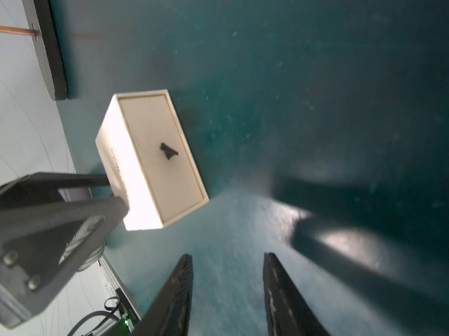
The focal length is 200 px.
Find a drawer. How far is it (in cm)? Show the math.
Location: (152, 174)
Opposite edges: (124, 94), (170, 222)
Apparent size = √((170 − 124)² + (222 − 94)²) = 136 px
Real size ≈ 8.3 cm
Distance = focal length × real size ÷ apparent size = 200 × 8.3 ÷ 136 = 12.2 cm
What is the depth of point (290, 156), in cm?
9.2
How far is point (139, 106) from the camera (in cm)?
13.5
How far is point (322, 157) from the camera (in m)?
0.082
